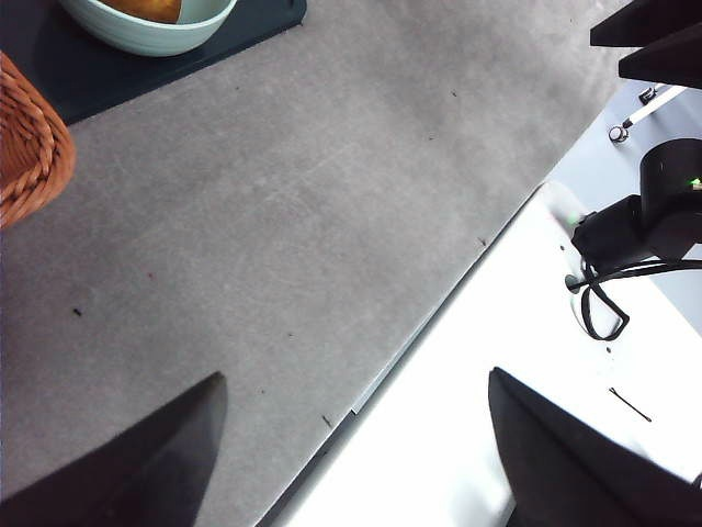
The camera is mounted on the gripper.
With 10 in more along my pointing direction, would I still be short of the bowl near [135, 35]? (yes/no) No.
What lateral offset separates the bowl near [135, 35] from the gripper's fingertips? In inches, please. Left by 5.3 in.
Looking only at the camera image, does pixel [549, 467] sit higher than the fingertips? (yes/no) No.
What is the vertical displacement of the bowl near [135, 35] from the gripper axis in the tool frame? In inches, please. Up by 3.7 in.
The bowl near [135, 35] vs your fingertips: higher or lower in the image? Higher.
